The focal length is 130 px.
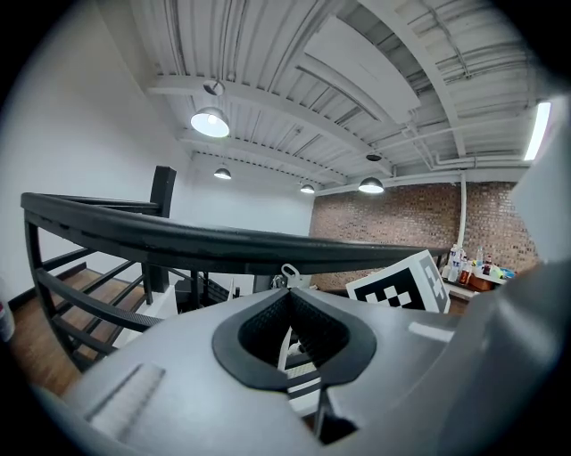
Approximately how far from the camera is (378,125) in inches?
73.89

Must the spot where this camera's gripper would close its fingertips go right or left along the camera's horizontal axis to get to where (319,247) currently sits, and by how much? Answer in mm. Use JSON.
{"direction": "right", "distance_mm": 59}

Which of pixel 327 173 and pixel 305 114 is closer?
pixel 305 114

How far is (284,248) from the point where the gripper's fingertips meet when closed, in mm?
129

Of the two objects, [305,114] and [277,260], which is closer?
[277,260]

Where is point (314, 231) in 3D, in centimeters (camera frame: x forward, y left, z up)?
(630.5, -130.8, -26.0)

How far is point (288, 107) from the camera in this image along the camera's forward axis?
1771 mm

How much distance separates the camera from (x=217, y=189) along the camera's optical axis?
466.4cm

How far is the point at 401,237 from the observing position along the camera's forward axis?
2763 millimetres

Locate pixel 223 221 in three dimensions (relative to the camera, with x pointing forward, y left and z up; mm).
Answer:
(4860, 2423, 166)

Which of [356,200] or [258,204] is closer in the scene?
[356,200]

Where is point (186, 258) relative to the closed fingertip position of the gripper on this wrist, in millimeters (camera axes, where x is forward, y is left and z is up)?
(74, 170, 0)

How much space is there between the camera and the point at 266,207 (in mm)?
5506

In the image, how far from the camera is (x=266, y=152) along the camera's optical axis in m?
3.593

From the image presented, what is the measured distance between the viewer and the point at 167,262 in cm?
17.3

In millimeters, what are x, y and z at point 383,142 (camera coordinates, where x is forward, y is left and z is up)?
(2299, -2103, 1816)

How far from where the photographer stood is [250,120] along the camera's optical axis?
2.465 meters

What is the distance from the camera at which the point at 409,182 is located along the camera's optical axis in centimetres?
260.5

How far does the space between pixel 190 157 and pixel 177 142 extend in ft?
3.947

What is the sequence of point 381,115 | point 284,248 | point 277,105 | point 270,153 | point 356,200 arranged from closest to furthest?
point 284,248 → point 381,115 → point 277,105 → point 270,153 → point 356,200

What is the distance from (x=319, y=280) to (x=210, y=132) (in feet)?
19.194

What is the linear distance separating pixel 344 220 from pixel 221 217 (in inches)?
180.93

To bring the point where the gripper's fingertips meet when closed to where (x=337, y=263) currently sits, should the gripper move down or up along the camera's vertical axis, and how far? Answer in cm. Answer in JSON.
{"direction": "down", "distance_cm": 3.4}

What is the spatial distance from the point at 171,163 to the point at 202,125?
238.8 centimetres

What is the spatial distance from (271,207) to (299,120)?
391.9 centimetres

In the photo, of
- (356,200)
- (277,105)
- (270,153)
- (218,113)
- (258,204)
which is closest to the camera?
(218,113)

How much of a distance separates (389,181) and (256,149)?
12.607 feet
